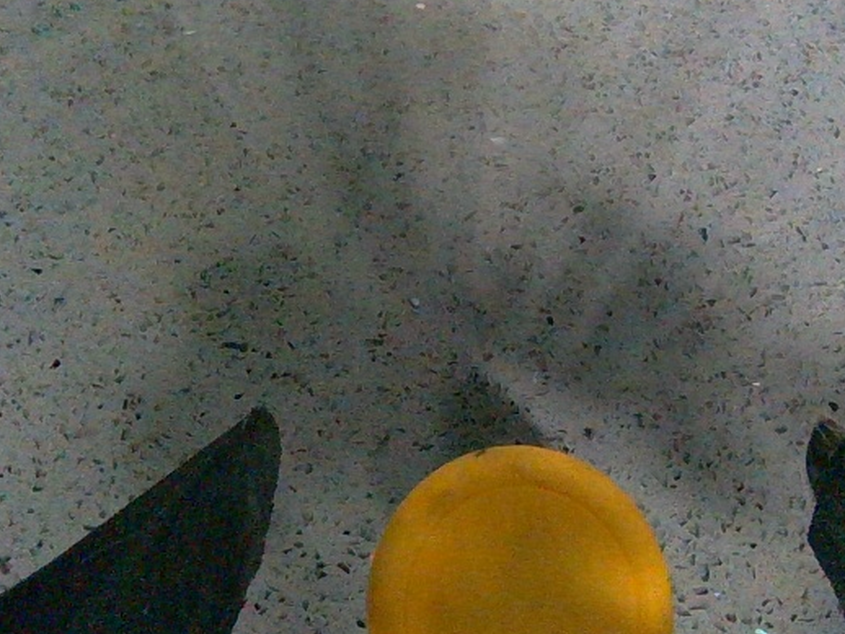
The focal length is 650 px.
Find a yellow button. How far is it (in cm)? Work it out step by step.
Pixel: (521, 567)
Edges: (372, 562), (666, 562)
Apparent span = 666 - 372 = 294 px
Real span ≈ 3.9 cm
Distance from the camera = focal length × real span / apparent span = 650 × 3.9 / 294 = 8.6 cm
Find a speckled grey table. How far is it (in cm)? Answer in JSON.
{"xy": [498, 144], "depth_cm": 18.7}
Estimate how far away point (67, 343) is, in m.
0.16
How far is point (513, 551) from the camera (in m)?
0.08
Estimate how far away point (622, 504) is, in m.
0.09
